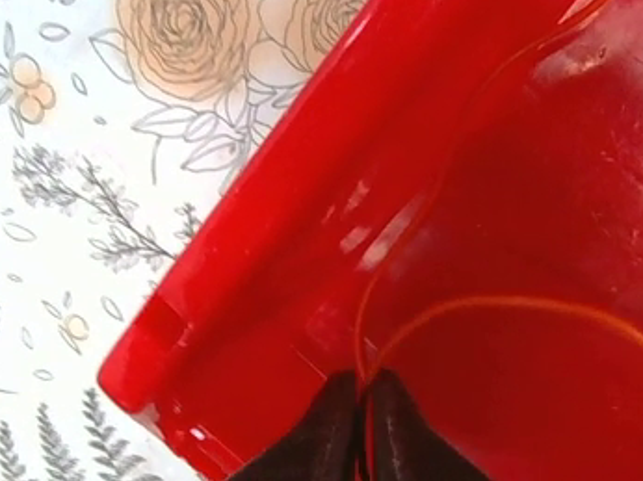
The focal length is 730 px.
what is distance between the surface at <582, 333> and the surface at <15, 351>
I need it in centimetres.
approx 16.5 centimetres

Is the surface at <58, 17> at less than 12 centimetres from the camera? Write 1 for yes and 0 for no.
0

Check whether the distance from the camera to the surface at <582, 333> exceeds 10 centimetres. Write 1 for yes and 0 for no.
1

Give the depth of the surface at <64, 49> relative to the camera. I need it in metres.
About 0.202 metres from the camera.

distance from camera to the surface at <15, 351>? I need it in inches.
It's about 8.9 inches away.

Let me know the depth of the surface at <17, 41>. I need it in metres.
Depth: 0.206 metres.

